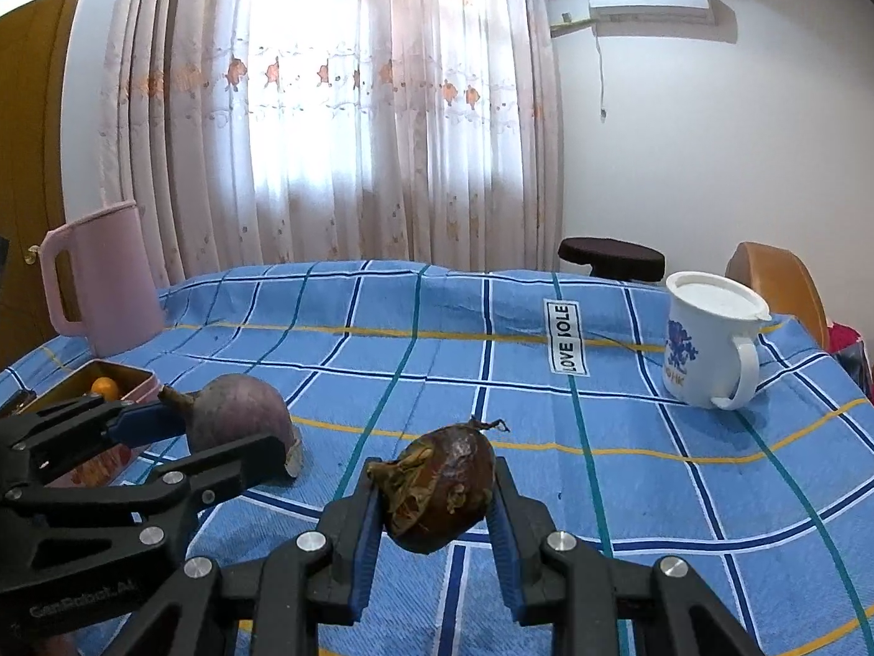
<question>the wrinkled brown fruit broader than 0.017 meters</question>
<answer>yes</answer>
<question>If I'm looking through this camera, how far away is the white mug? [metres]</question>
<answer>0.237</answer>
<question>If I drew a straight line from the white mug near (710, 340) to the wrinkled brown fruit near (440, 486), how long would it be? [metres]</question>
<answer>0.263</answer>
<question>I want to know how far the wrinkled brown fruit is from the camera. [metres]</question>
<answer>0.093</answer>
